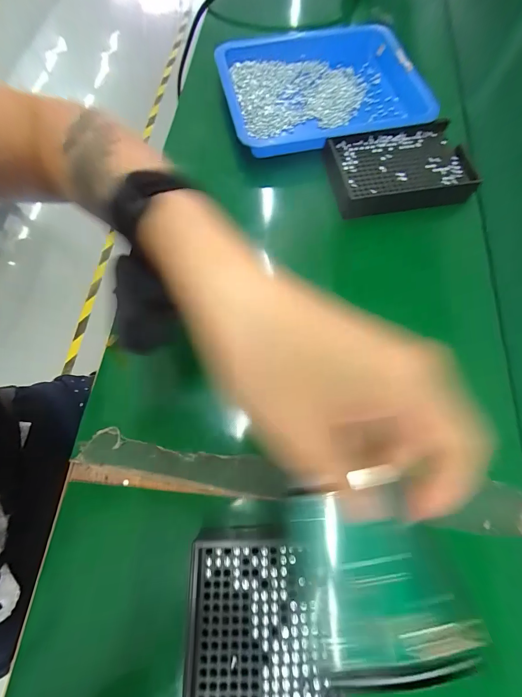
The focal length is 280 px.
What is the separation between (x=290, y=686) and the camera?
0.532ft

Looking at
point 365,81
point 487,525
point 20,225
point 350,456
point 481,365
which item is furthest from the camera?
point 20,225

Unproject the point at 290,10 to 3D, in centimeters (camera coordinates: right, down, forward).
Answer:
(5.3, -59.8, 49.9)

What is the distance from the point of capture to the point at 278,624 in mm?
172

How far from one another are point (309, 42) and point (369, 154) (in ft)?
0.612

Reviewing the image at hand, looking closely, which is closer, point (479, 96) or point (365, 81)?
point (365, 81)

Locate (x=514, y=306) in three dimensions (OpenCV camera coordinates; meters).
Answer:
(0.276, -0.045, 0.307)

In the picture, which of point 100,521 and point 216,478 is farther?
point 100,521

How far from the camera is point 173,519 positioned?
1.196 ft

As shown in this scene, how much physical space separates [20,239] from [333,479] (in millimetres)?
1745

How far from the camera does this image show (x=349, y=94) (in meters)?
0.343

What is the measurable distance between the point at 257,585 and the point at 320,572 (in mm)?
41

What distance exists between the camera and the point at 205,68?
0.364 metres

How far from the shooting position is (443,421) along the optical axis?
0.309 ft

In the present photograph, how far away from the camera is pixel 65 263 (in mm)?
1389

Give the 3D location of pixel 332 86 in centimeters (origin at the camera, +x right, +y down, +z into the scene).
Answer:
(8.8, -32.2, 34.7)

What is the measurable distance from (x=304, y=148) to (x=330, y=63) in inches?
6.54

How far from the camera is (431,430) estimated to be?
9.6 centimetres

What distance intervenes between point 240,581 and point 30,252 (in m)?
1.695

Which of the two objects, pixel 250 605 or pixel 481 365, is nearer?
pixel 250 605

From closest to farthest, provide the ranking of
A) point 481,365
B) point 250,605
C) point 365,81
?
point 250,605 → point 481,365 → point 365,81

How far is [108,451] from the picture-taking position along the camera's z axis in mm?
214

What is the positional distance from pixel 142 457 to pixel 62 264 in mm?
1548
